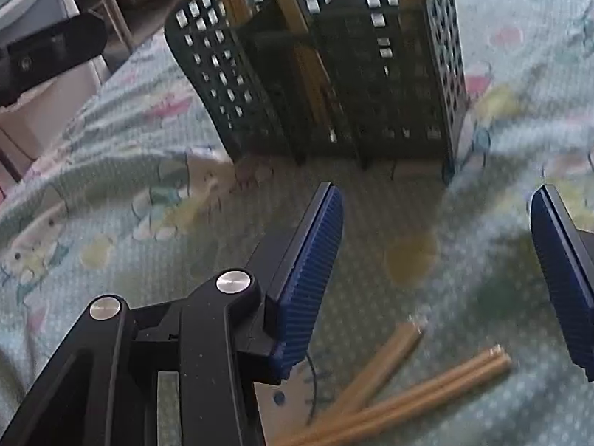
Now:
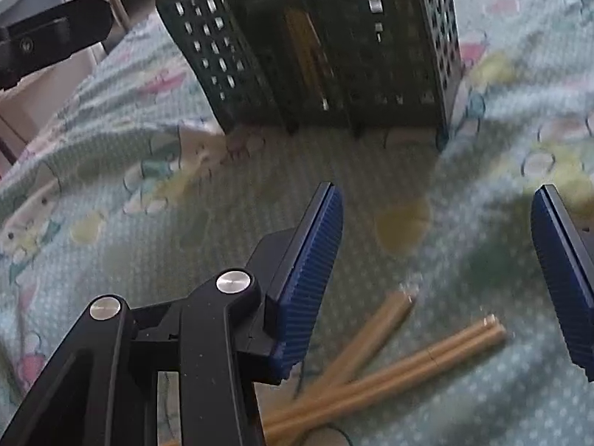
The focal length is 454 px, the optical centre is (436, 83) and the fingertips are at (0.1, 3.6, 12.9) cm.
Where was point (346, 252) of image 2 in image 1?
[355, 283]
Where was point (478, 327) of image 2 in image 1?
[485, 357]
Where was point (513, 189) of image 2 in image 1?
[519, 225]
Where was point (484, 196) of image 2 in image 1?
[490, 231]
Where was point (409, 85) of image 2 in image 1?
[416, 121]
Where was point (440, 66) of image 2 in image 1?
[446, 102]
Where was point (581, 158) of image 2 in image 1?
[584, 194]
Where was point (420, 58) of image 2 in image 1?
[427, 96]
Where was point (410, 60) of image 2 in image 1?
[417, 97]
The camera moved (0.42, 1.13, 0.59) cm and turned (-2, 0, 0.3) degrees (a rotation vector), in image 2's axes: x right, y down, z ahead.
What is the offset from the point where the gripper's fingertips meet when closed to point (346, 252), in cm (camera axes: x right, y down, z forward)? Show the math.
In image 1: (355, 283)
Lens distortion: too large to triangulate
Depth ~ 21.0 cm
Right of the camera ~ -4.5 cm
Down from the camera ~ 8.3 cm
Offset = (right, down, depth) - fingertips = (-4.5, 8.3, 21.0) - (0.1, 3.6, 12.9) = (-4.6, 4.7, 8.1) cm
If I closed now, would that point be between the fingertips? no
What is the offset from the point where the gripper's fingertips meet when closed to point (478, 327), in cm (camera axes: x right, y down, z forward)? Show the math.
In image 1: (485, 357)
Lens distortion: too large to triangulate
Depth ~ 16.5 cm
Right of the camera ~ 1.7 cm
Down from the camera ~ 9.9 cm
Offset = (right, down, depth) - fingertips = (1.7, 9.9, 16.5) - (0.1, 3.6, 12.9) = (1.6, 6.3, 3.6) cm
If I closed now, would that point be between the fingertips? no
